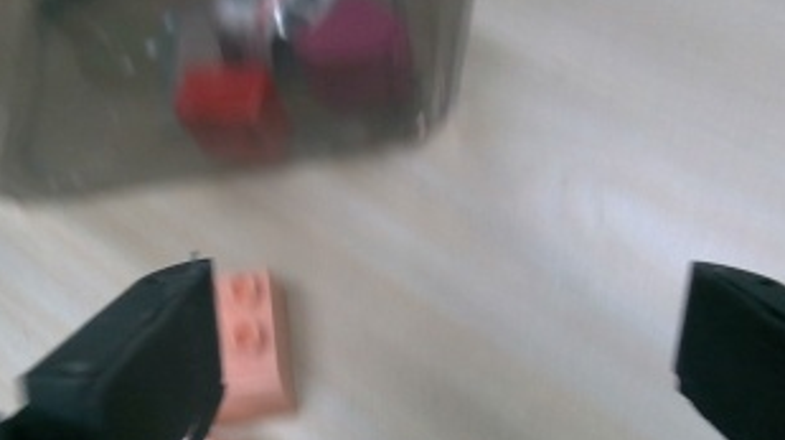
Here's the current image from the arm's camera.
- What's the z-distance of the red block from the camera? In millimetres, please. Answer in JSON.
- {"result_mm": 188}
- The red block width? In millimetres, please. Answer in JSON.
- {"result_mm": 37}
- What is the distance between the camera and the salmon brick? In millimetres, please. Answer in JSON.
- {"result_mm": 174}
